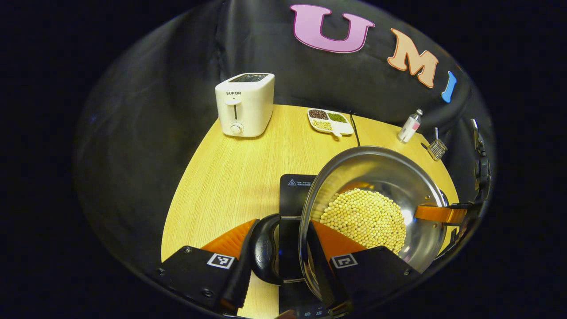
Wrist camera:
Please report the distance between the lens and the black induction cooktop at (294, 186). 237 millimeters
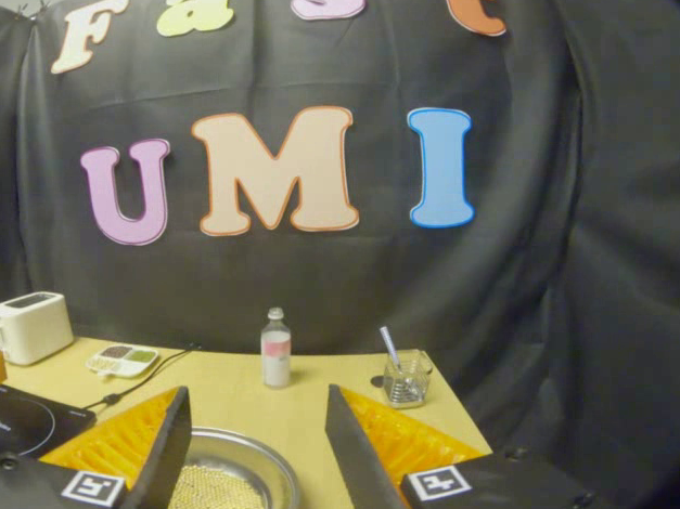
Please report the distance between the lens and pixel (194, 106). 731 millimeters
